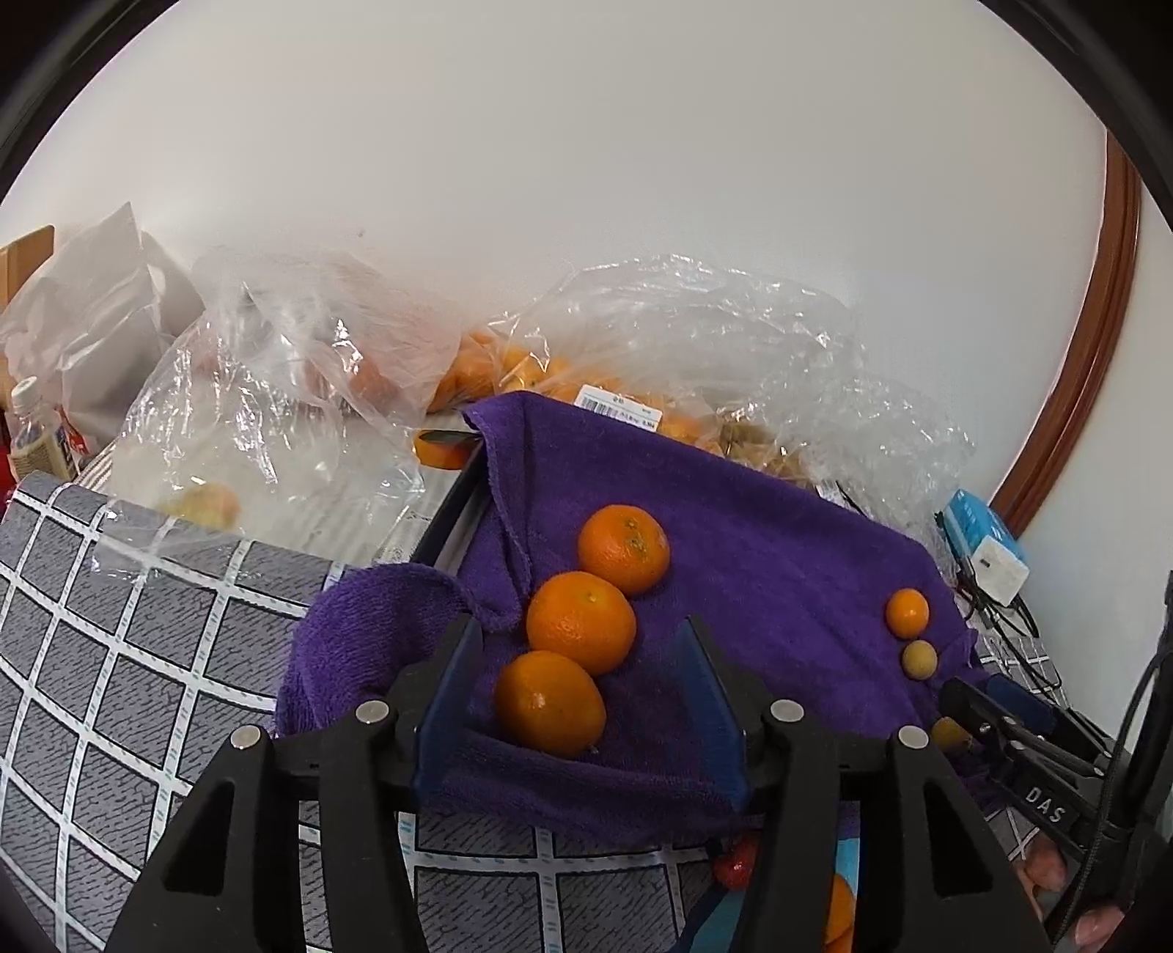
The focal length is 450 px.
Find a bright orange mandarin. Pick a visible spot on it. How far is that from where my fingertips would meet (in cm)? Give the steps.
Where the fingertips would meet: pixel (578, 626), depth: about 13.1 cm
Bright orange mandarin: pixel (624, 550), depth: about 18.4 cm
Ahead = object depth - fingertip depth = 18.4 - 13.1 = 5.3 cm
Right of the fingertips: about 1.9 cm
Down from the fingertips: about -1.7 cm
Total distance = sqrt(ahead^2 + right^2 + down^2) = sqrt(5.3^2 + 1.9^2 + (-1.7)^2) = 5.9 cm
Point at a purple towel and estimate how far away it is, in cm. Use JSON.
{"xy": [792, 577], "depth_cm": 24.5}
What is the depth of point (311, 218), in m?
0.284
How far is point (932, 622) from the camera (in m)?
0.230
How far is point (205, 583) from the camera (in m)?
0.127
